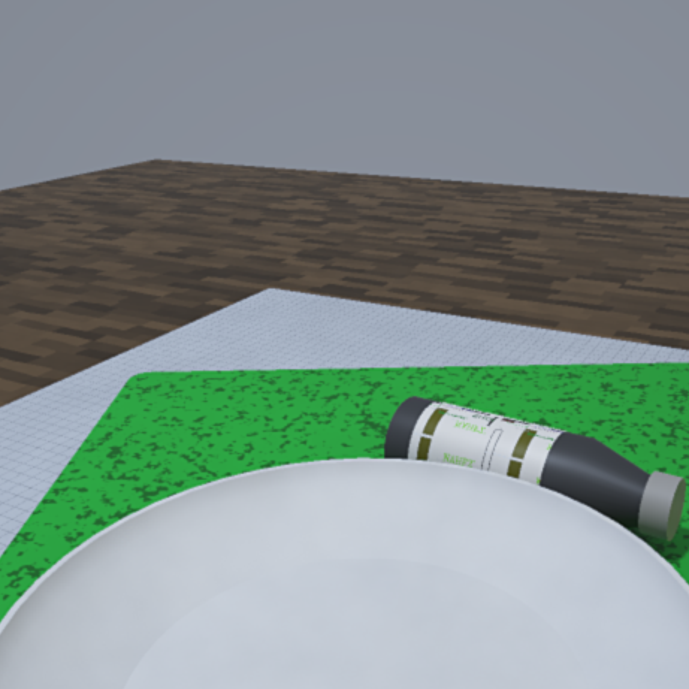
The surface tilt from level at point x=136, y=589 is 31°.
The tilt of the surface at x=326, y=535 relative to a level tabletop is 28°.
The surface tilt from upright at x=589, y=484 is 30°.
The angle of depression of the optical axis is 20°.
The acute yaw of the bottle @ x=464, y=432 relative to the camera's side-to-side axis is 35°.
